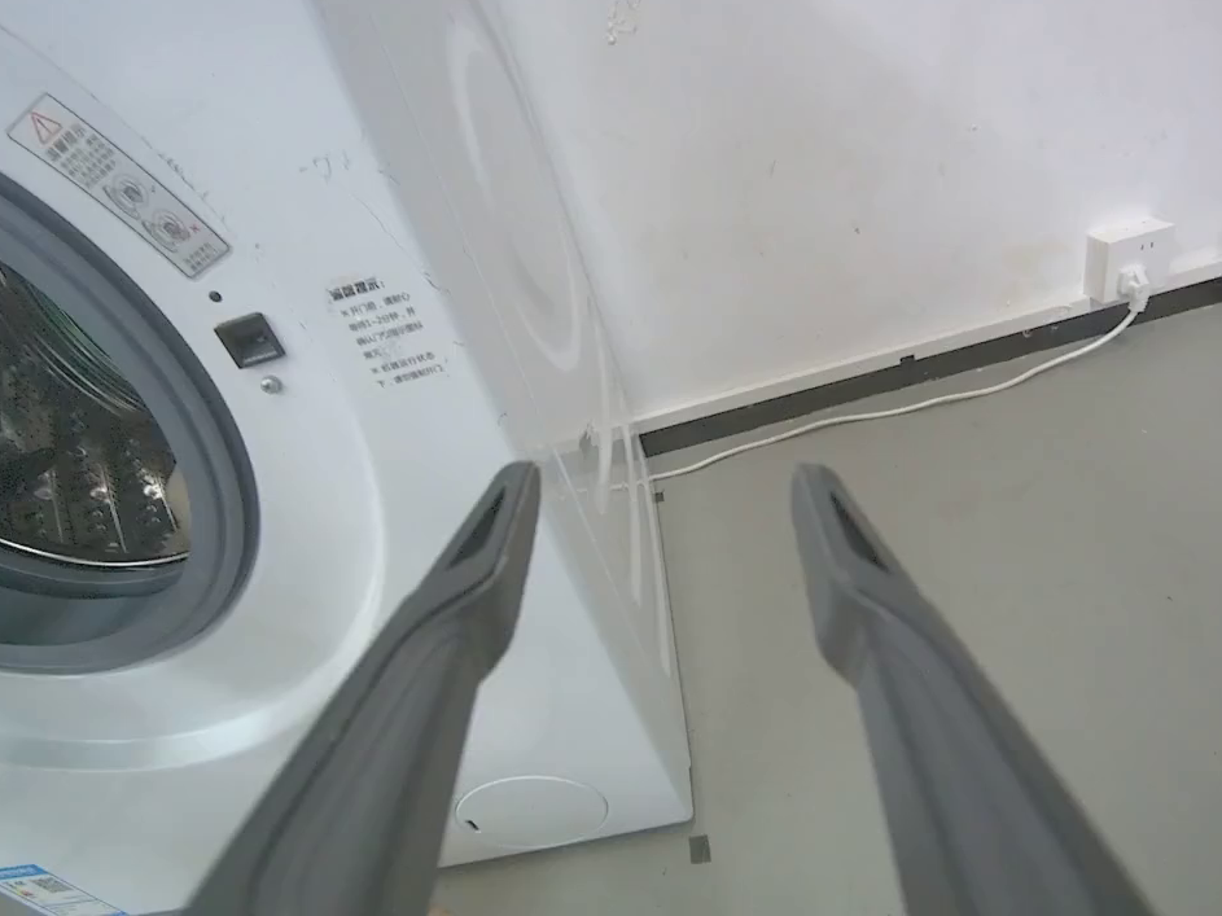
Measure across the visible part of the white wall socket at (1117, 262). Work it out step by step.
Real span: about 11.0 cm
Opposite edges: (1085, 270), (1173, 249)
Span in the image = sqrt((1173 - 1085)^2 + (270 - 249)^2) = 90 px
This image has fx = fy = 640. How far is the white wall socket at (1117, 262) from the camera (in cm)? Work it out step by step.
Distance = focal length * real span / span in the image = 640 * 11.0 / 90 = 78.2 cm
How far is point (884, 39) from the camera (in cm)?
67.8
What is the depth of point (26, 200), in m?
0.24
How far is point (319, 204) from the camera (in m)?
0.23
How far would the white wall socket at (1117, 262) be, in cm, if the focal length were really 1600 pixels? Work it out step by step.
Distance = focal length * real span / span in the image = 1600 * 11.0 / 90 = 195.6 cm
